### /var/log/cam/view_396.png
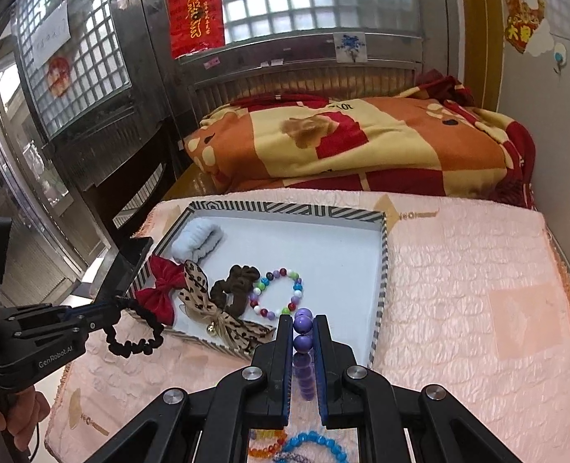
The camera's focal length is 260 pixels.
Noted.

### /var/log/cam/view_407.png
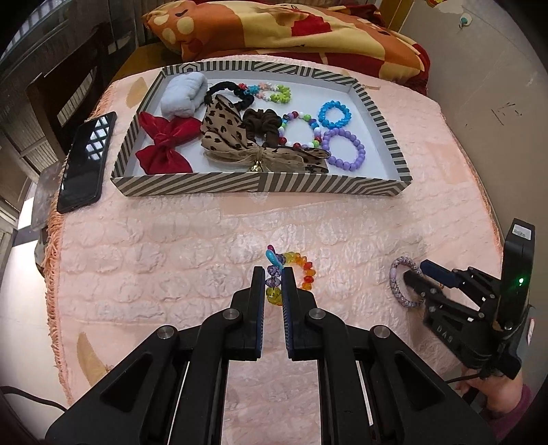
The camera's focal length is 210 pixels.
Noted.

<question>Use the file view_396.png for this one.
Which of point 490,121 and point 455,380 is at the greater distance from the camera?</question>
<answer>point 490,121</answer>
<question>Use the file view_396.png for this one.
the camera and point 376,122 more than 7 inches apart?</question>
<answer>yes</answer>
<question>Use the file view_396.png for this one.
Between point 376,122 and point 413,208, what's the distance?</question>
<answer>6.4 inches</answer>
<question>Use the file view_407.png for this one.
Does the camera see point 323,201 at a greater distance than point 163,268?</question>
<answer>yes</answer>
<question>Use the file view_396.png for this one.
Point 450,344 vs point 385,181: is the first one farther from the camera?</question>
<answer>no</answer>
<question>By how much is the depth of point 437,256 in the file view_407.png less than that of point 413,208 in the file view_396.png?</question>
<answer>5.5 inches</answer>
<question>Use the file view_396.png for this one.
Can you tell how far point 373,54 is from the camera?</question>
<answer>19.3 inches</answer>
